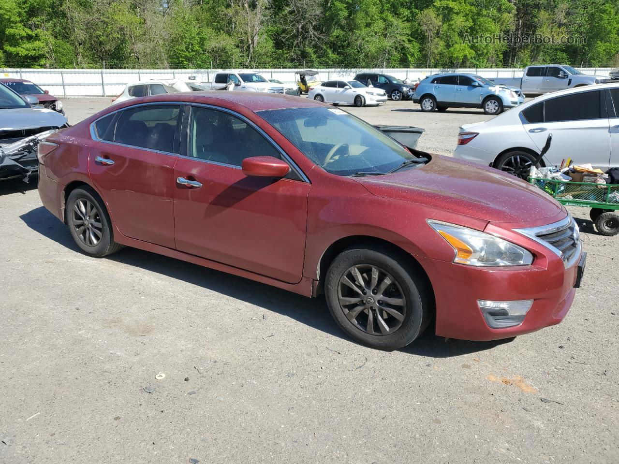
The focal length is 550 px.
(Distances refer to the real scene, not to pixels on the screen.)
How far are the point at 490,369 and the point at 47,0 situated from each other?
52002 millimetres

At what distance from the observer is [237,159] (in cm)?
436

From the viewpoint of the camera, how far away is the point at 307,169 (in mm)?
3994

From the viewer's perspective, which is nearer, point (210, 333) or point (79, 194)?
point (210, 333)

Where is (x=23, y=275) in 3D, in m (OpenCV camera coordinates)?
(-2.67, 0.40, 5.13)

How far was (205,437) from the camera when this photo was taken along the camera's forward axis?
2.94 meters

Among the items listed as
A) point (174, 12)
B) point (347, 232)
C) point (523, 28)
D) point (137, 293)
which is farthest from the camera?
point (523, 28)

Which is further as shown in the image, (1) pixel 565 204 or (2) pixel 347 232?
(1) pixel 565 204

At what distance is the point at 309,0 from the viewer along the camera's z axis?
5200 centimetres

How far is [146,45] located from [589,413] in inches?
1966

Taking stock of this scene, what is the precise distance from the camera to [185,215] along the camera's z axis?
4.59 metres

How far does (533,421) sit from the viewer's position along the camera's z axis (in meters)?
3.09

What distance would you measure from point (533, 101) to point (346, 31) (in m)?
48.7

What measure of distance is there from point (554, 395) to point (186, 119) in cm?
349

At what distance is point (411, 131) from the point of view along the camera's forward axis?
7469mm

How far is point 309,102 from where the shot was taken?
16.5ft

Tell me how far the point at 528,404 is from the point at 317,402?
124cm

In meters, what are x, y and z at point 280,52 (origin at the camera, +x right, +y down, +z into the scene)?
(-2.77, -17.32, 52.97)

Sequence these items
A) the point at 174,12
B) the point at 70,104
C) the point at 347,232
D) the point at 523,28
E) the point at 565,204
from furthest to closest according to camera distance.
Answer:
the point at 523,28 > the point at 174,12 > the point at 70,104 > the point at 565,204 > the point at 347,232

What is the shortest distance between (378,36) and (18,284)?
2074 inches

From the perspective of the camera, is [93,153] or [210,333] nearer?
[210,333]

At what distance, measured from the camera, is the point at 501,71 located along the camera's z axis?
162 feet

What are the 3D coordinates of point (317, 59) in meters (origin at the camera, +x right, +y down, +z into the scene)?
(0.82, -16.70, 53.22)
